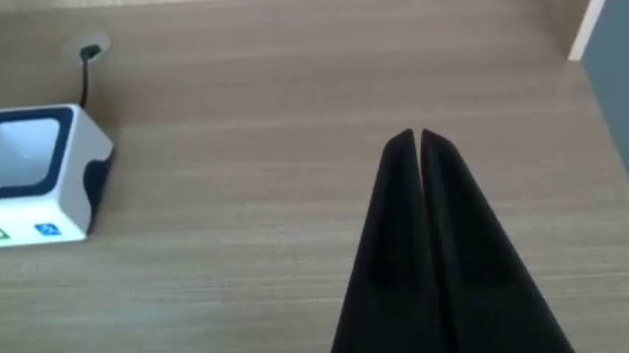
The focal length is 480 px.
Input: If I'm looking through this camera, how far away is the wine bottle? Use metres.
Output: not in the image
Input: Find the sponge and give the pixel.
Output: not in this picture
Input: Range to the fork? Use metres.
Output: not found
